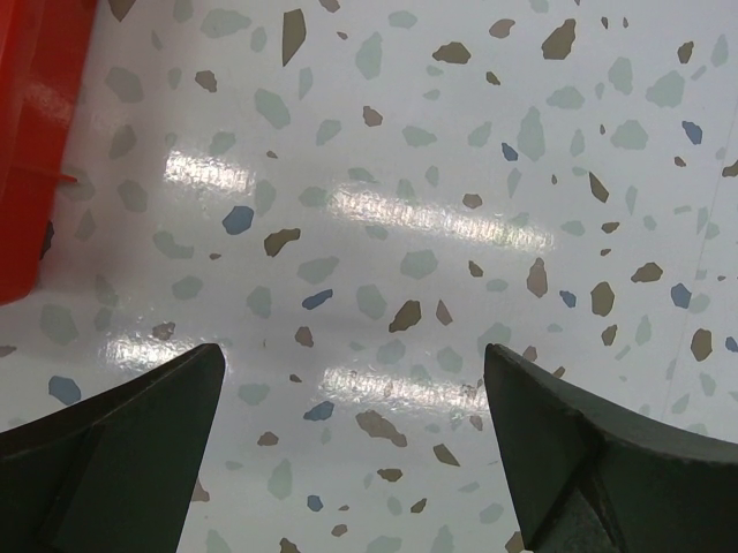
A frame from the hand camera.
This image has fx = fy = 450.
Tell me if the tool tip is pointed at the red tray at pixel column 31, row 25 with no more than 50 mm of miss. no
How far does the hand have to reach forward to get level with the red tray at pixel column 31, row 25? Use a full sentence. The forward distance from the fingertips along the tool axis to the red tray at pixel column 31, row 25 is 66 mm.
